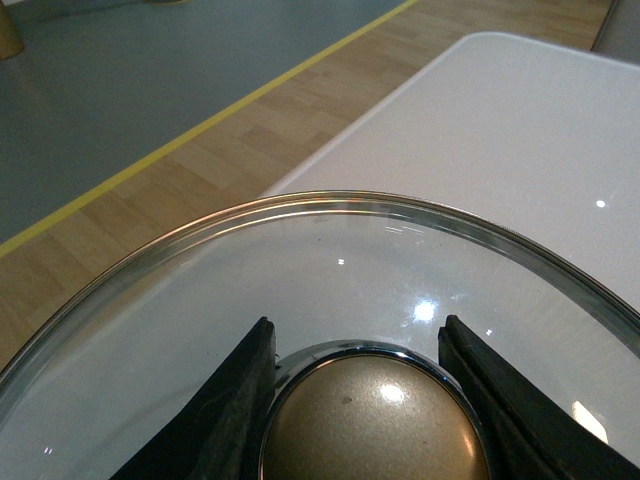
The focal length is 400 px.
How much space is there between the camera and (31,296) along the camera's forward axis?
1145 millimetres

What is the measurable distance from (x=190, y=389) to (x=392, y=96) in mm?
332

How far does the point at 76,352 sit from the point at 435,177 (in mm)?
268

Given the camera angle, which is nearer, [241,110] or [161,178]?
[161,178]

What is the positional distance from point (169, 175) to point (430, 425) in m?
1.577

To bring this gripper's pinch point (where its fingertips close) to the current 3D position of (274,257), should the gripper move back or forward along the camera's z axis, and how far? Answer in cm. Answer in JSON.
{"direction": "forward", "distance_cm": 8.9}

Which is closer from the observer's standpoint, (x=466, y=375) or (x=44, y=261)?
(x=466, y=375)

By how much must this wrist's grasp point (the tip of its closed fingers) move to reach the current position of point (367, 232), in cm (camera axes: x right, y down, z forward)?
(1.4, -2.7, 8.8)

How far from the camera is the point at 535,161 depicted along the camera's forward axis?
0.332 meters

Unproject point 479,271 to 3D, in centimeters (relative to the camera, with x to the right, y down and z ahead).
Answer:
(7.2, 1.2, 17.8)

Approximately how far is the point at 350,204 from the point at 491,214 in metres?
0.154

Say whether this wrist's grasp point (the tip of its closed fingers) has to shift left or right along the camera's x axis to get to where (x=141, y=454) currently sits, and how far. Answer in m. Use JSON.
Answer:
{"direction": "left", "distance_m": 0.036}

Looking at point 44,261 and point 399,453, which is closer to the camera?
point 399,453

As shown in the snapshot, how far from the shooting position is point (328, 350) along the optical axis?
0.264 ft

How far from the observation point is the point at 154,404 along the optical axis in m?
0.173

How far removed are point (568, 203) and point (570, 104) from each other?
0.152 metres

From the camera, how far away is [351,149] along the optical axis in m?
0.344

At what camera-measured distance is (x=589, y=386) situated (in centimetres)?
15.1

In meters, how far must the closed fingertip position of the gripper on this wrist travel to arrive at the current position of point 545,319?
0.106

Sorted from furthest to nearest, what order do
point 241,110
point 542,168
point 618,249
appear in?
point 241,110 > point 542,168 > point 618,249

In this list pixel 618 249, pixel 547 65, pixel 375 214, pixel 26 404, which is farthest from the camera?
pixel 547 65

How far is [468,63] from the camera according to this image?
44.6 centimetres

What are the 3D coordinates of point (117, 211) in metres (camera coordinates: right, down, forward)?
(-0.699, -0.117, 1.379)

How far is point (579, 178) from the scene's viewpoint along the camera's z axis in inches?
12.46

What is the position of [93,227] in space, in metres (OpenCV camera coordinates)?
(-0.755, -0.059, 1.328)

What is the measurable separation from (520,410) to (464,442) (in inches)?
0.45

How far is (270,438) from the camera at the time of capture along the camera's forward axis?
0.069 meters
